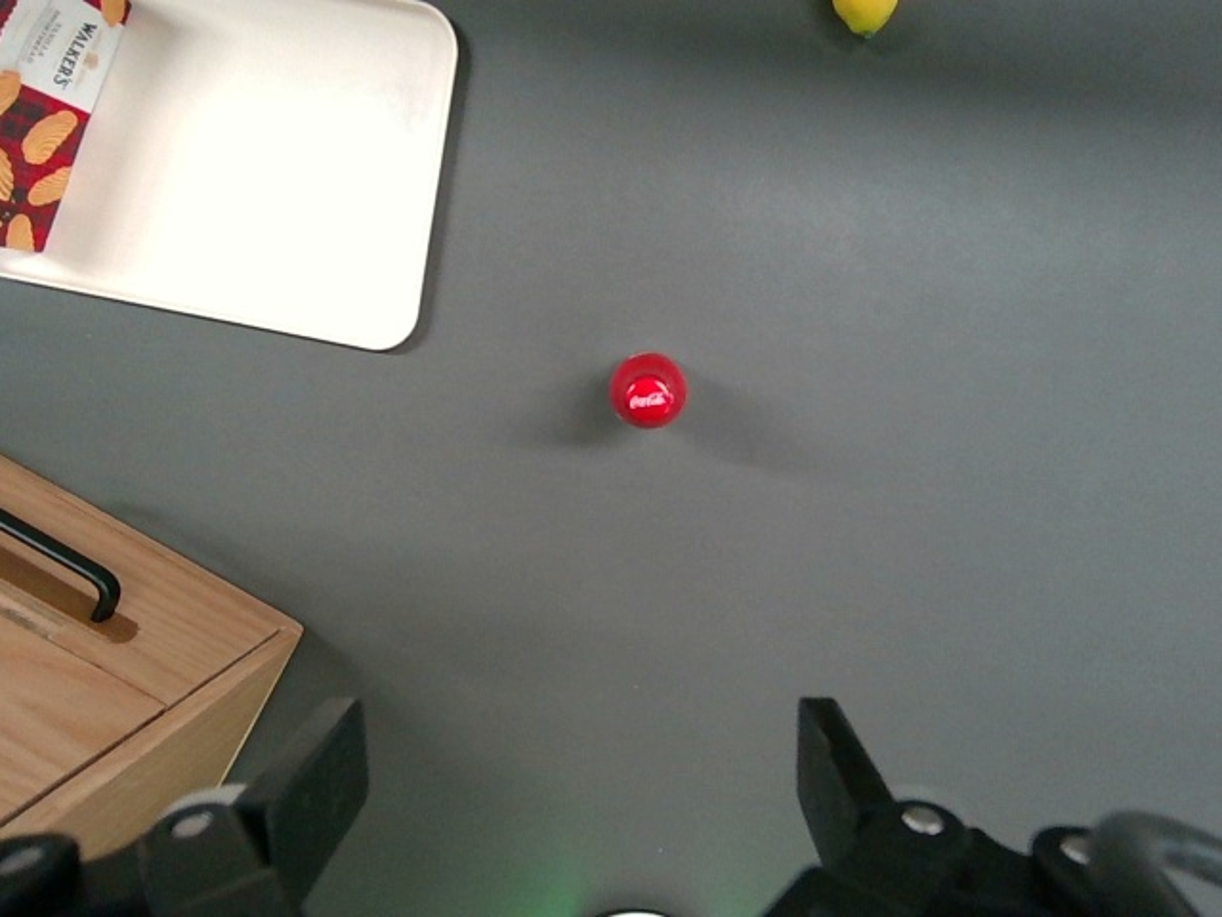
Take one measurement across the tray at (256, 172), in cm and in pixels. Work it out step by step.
True span ~ 27.5 cm
Edges: (95, 117), (436, 184)
Span in the image = sqrt((436 - 95)**2 + (184 - 117)**2) = 348 px
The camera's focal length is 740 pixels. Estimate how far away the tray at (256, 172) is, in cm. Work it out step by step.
Distance from the camera = focal length * true span / span in the image = 740 * 27.5 / 348 = 58.5 cm
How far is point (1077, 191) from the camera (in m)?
0.566
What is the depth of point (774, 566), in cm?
61.5
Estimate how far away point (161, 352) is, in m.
0.602
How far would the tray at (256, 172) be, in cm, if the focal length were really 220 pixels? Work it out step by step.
Distance from the camera = focal length * true span / span in the image = 220 * 27.5 / 348 = 17.4 cm
